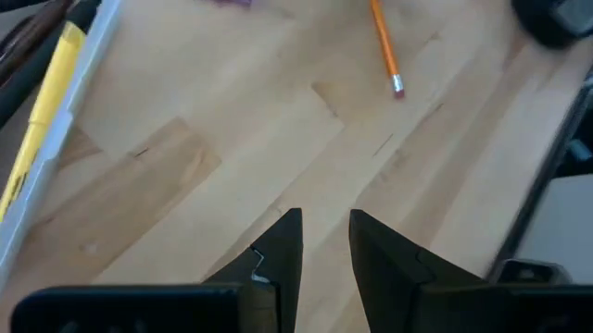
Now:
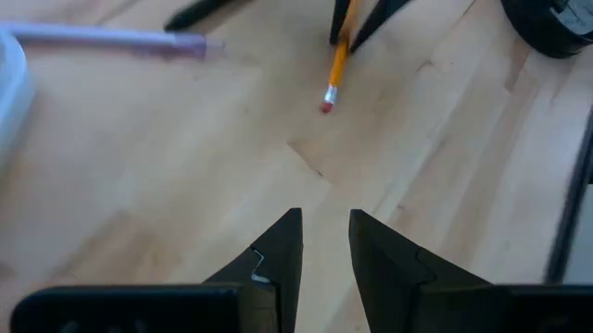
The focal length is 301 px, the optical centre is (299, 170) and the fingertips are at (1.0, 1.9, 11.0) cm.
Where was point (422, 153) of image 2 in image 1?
[420, 112]
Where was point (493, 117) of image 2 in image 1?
[485, 92]
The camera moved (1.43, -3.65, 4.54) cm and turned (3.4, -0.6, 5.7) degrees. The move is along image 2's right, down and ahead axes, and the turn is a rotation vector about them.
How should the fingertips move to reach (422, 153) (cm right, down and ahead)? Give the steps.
In image 1: (420, 112)
Lens distortion: small
Corrected for the turn = (420, 112) rotated by (-3.4, 0.6, -5.7) degrees = (417, 118)
Parallax in y = 118 - 153 = -35 px
Pixels from centre = 118 - 170 = -52 px
Depth = (focal length * move down - pixels from centre * move ahead) / parallax = (301 * (-3.65) - (-52) * 4.54) / (-35) = (-1098.65 - (-236.08)) / (-35) = -862.57 / (-35) = 24.6 cm
Right of the camera = (x - centre x) * depth / focal length = (422 - 299) * 24.6 / 301 = 10.1 cm
Down from the camera = (y - centre y) * depth / focal length = (153 - 170) * 24.6 / 301 = -1.4 cm
From the fingertips = (right, down, depth) - fingertips = (10.1, -1.4, 24.6) - (1.0, 1.9, 11.0) = (9.1, -3.3, 13.6) cm
Would the fingertips close on that exact spot? no
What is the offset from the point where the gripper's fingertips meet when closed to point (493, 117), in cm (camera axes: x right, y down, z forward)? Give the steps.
In image 1: (485, 92)
Lens distortion: small
Corrected for the turn = (485, 92) rotated by (-3.4, 0.6, -5.7) degrees = (479, 92)
Parallax in y = 92 - 117 = -25 px
Pixels from centre = 92 - 170 = -78 px
Depth = (focal length * move down - pixels from centre * move ahead) / parallax = (301 * (-3.65) - (-78) * 4.54) / (-25) = (-1098.65 - (-354.12)) / (-25) = -744.53 / (-25) = 29.8 cm
Right of the camera: about 19.5 cm
Down from the camera: about -5.3 cm
From the fingertips = (right, down, depth) - fingertips = (19.5, -5.3, 29.8) - (1.0, 1.9, 11.0) = (18.5, -7.2, 18.8) cm
Would the fingertips close on that exact spot? no
